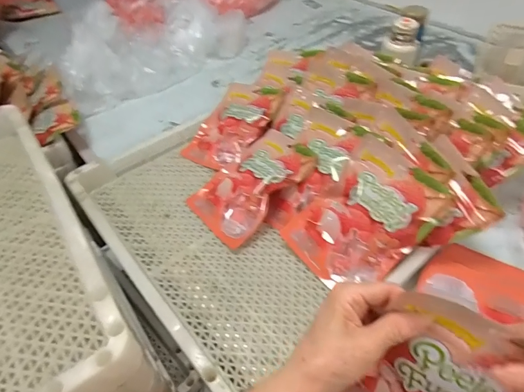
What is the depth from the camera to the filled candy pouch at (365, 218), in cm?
52.3
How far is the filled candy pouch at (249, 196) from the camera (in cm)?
62.0
